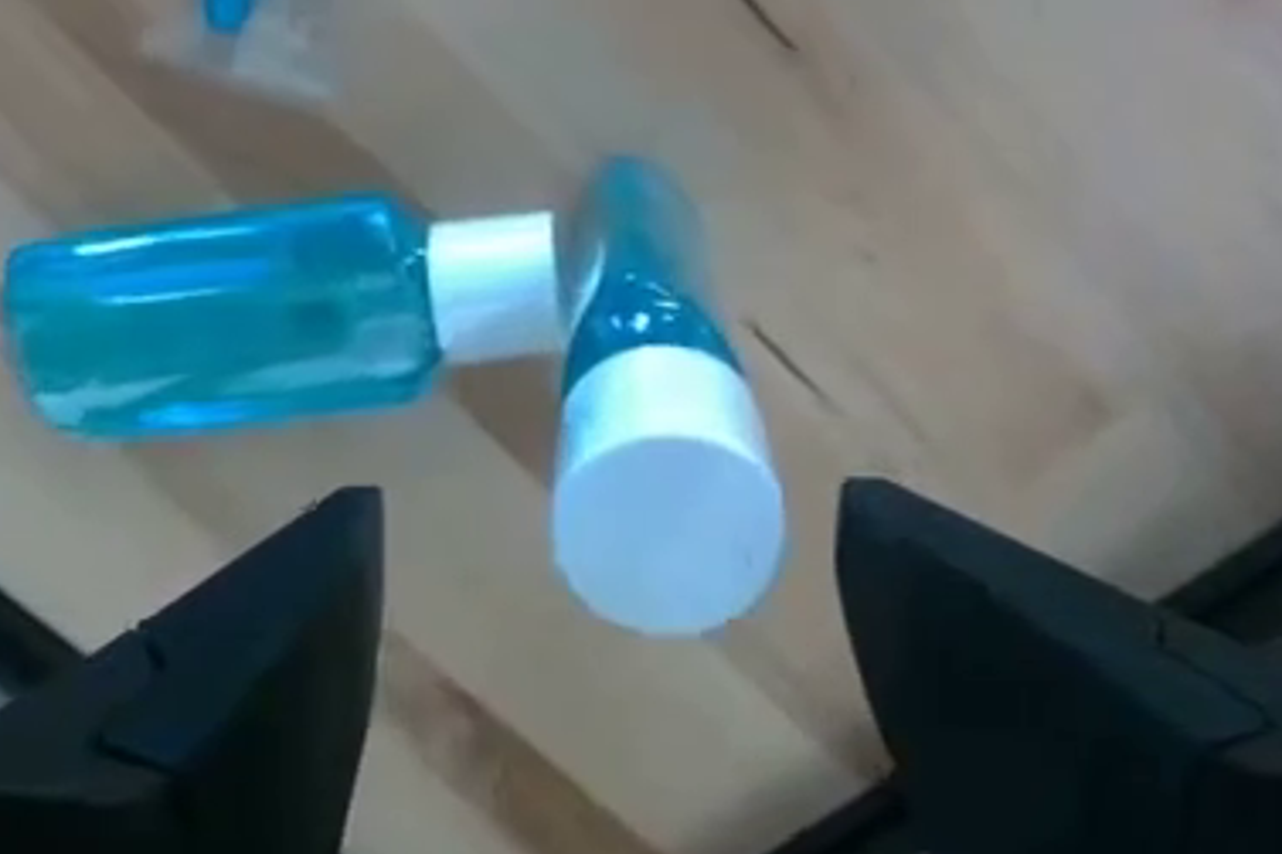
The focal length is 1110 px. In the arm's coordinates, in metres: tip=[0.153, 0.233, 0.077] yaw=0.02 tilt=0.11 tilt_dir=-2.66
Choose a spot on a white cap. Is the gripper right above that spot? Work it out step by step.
White cap: at (664, 515)
Spot straight below the gripper: (635, 514)
Error right in the image ≈ 0.003 m
Error up in the image ≈ 0.000 m
Image right, in the arm's axes = (cos(yaw), sin(yaw)) = (cos(0.02), sin(0.02)) = (1.000, 0.020)
Image up, in the arm's axes = (-sin(yaw), cos(yaw)) = (-0.020, 1.000)
Move = error right × image right + error up × image up = 0.003 × (1.000, 0.020) + 0.000 × (-0.020, 1.000) = (0.003, 0.000) m
New position = tip + move = (0.153, 0.233) + (0.003, 0.000) = (0.156, 0.233) m
Length of the move = √(0.003² + 0.000²) = 0.003 m
Lined up (within 0.02 m)? 0.003 < 0.02, so yes
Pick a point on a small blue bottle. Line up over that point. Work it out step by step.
Small blue bottle: at (236, 321)
Spot straight below the gripper: (635, 514)
Error right in the image ≈ -0.067 m
Error up in the image ≈ -0.009 m, after correcting for the viewing angle (in raw pixels, the point is above the landing spot)
Image right, in the arm's axes = (cos(yaw), sin(yaw)) = (cos(0.02), sin(0.02)) = (1.000, 0.020)
Image up, in the arm's axes = (-sin(yaw), cos(yaw)) = (-0.020, 1.000)
Move = error right × image right + error up × image up = -0.067 × (1.000, 0.020) + (-0.009) × (-0.020, 1.000) = (-0.067, -0.010) m
New position = tip + move = (0.153, 0.233) + (-0.067, -0.010) = (0.086, 0.223) m
Length of the move = √((-0.067)² + (-0.010)²) = 0.068 m
Already lined up (within 0.02 m)? 0.068 ≥ 0.02, so no
